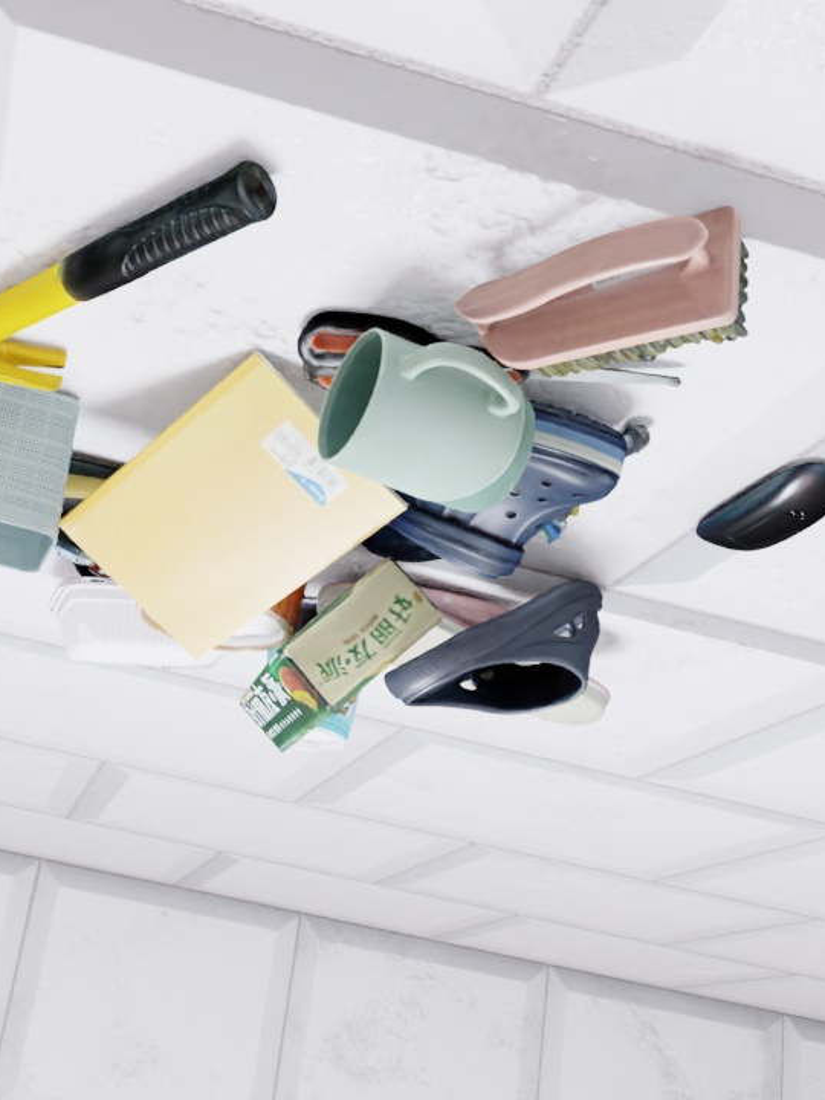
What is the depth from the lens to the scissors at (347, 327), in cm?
83.3
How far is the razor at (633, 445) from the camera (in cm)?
94.7
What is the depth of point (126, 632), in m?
1.249
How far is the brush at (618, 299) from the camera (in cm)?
72.3
